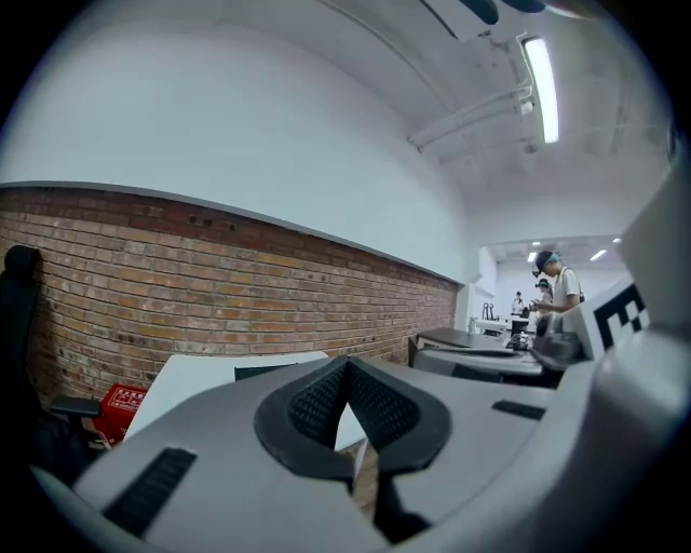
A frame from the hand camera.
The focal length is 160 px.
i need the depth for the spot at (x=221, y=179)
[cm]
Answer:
52 cm
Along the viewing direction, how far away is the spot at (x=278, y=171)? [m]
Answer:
0.67 m
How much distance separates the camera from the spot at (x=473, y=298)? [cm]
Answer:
244 cm
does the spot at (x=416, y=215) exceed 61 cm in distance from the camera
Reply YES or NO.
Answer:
YES
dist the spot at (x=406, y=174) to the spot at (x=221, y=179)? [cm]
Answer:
144 cm
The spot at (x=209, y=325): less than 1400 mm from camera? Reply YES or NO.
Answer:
YES
